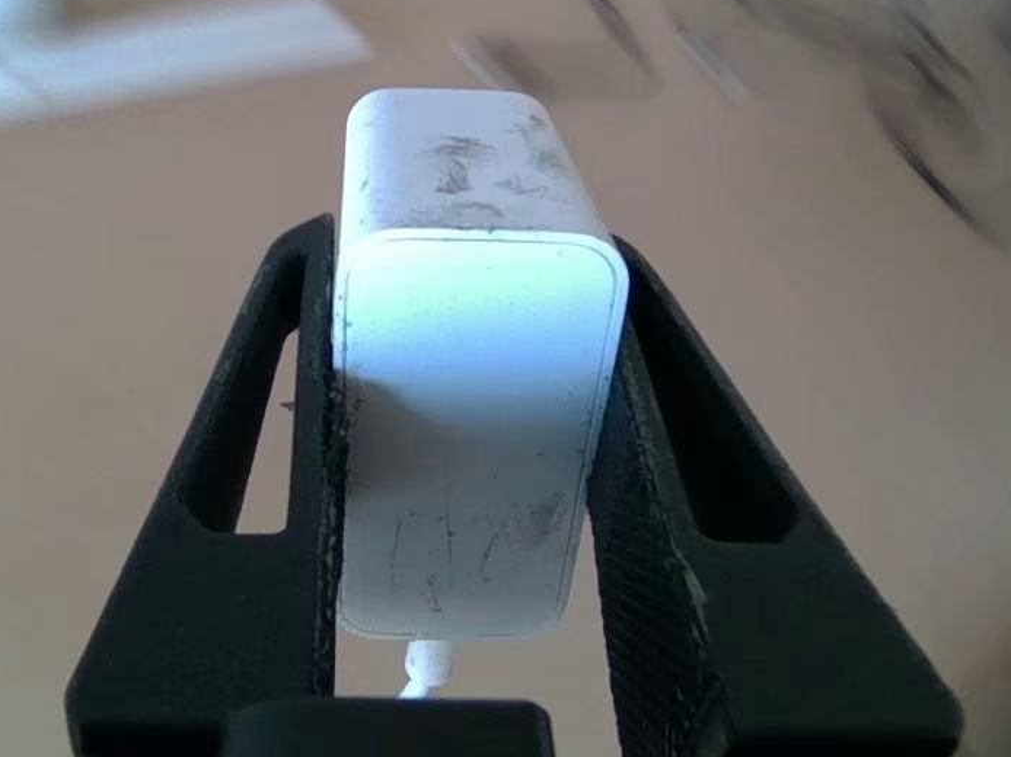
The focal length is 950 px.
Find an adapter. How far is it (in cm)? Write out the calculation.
Pixel: (477, 369)
Opposite edges: (334, 359), (610, 375)
Apparent size = sqrt((610 - 334)^2 + (375 - 359)^2) = 276 px
Physical size: about 2.9 cm
Depth = focal length * physical size / apparent size = 950 * 2.9 / 276 = 10.0 cm
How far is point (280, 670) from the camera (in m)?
0.071
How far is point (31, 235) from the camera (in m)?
0.359
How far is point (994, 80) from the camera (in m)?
0.657
